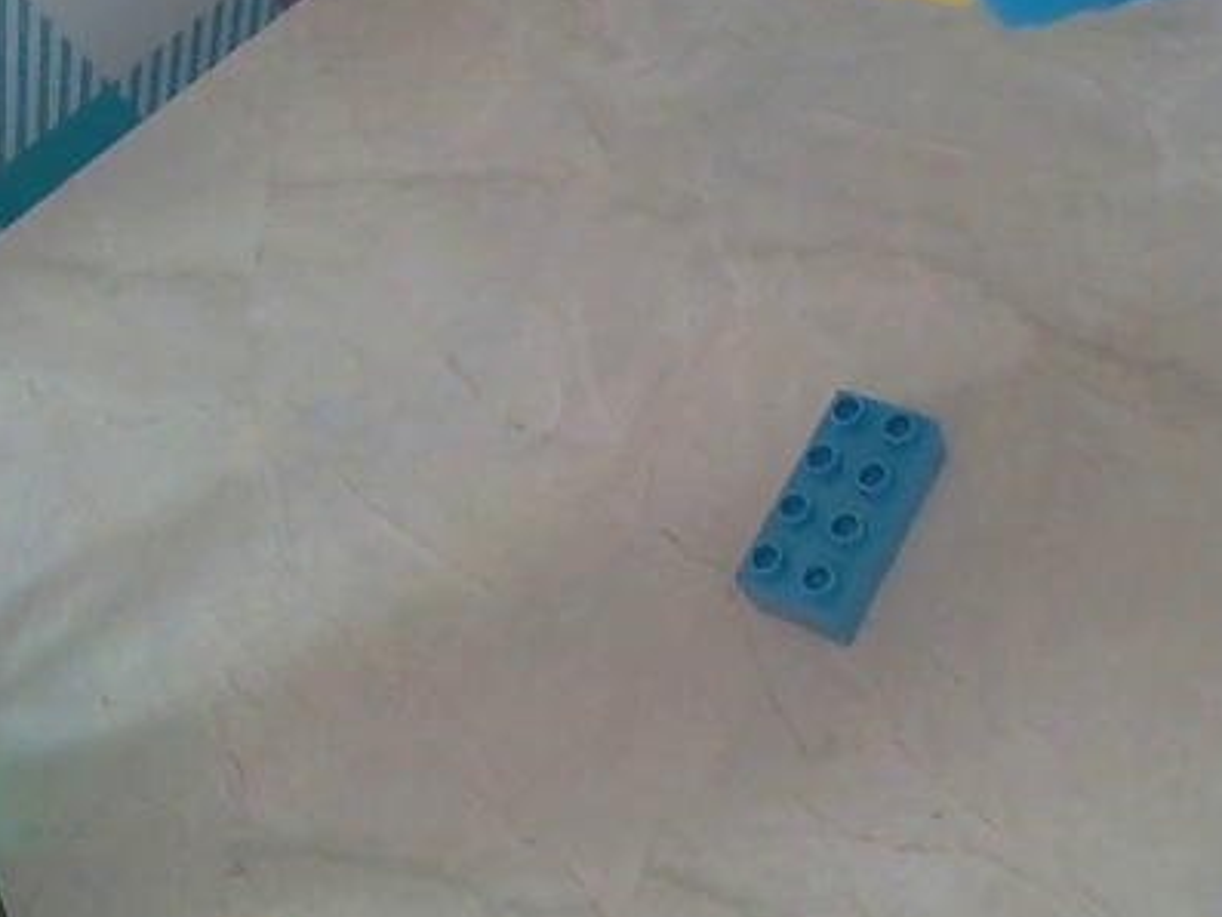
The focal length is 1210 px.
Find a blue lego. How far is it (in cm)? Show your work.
Position in the image: (814, 567)
Opposite edges: (788, 619), (898, 406)
Size in the image = sqrt((898 - 788)^2 + (619 - 406)^2) = 240 px
Real size: about 6.5 cm
Depth = focal length * real size / size in the image = 1210 * 6.5 / 240 = 32.8 cm
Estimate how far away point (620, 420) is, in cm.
38.3
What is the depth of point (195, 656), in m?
0.390
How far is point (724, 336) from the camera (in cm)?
38.5
